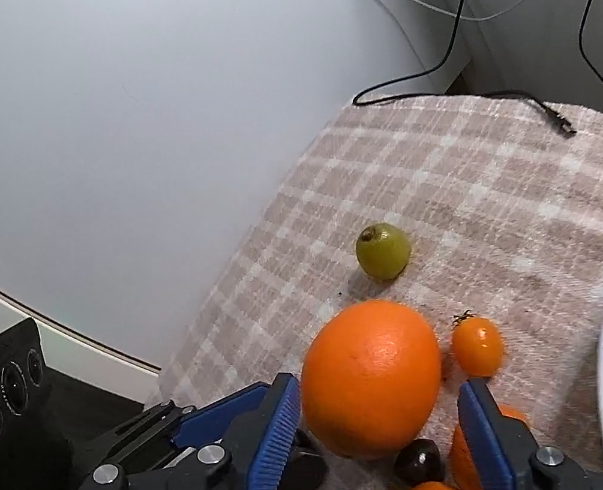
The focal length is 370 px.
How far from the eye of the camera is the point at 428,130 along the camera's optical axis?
0.911 feet

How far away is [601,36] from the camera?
0.975ft

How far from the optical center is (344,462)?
0.574 feet

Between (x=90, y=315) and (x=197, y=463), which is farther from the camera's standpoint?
(x=90, y=315)

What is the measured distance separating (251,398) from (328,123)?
0.299 m

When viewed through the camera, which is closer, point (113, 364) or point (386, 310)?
point (386, 310)

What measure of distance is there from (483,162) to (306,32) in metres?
0.254

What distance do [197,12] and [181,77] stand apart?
67 mm

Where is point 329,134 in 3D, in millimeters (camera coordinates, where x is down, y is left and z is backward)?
(-112, -25, -365)

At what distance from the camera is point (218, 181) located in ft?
1.178

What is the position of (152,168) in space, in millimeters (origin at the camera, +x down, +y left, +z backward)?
(-72, 140, -320)

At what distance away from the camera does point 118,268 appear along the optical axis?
32.3 cm

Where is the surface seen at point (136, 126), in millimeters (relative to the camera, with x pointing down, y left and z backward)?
(-109, 152, -300)

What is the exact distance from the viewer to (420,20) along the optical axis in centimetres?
43.8

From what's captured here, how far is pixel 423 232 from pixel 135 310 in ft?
0.919

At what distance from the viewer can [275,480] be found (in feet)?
0.262

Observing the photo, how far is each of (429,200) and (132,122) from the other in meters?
0.261

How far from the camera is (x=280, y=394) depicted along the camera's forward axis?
104 mm

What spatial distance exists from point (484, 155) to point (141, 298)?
32.7 cm

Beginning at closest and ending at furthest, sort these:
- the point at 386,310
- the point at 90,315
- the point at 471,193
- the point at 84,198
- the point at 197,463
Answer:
the point at 197,463 < the point at 386,310 < the point at 471,193 < the point at 84,198 < the point at 90,315

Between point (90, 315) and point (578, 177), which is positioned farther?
point (90, 315)

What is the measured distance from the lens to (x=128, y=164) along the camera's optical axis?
306 millimetres

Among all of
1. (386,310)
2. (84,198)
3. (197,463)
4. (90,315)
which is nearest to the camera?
(197,463)
